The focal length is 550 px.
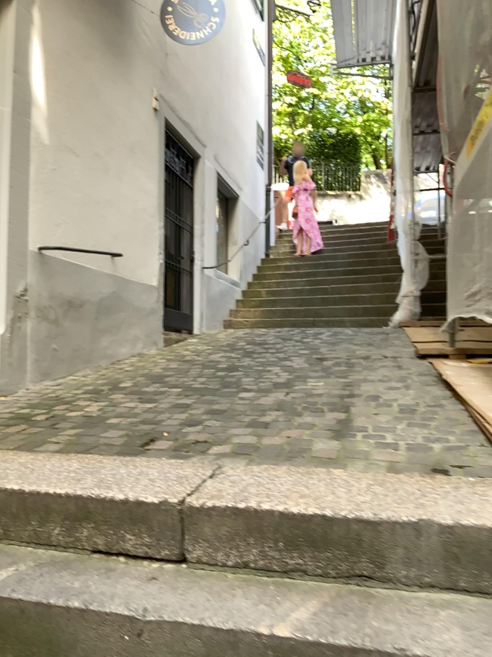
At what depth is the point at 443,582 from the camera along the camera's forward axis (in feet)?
4.25

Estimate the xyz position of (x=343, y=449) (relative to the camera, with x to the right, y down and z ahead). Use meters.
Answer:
(0.33, 0.42, 1.90)

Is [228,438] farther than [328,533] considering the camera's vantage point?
Yes

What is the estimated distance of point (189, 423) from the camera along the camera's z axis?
237cm

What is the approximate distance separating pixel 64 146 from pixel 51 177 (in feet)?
0.96

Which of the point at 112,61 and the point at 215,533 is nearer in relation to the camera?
the point at 215,533

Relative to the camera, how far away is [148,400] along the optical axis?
2891 millimetres

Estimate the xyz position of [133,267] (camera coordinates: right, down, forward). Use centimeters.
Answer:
(-97, -51, 472)

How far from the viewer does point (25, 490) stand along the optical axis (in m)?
1.64

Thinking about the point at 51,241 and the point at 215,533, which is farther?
the point at 51,241

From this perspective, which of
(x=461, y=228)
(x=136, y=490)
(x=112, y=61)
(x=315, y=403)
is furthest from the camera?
(x=112, y=61)

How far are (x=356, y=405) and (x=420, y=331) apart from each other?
2.67 meters

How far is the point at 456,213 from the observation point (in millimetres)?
3480

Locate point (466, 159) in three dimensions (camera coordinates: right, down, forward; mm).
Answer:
(1339, -1021, 3365)

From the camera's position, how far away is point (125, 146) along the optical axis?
460 centimetres

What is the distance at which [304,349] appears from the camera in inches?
182

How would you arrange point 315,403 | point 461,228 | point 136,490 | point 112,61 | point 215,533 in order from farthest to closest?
point 112,61 → point 461,228 → point 315,403 → point 136,490 → point 215,533

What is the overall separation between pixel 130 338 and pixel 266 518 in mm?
3477

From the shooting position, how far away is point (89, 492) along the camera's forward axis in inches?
61.6

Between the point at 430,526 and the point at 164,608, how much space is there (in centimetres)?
64

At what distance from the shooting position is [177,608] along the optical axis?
1.23 m

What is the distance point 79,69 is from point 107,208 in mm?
996

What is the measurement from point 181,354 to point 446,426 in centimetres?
282
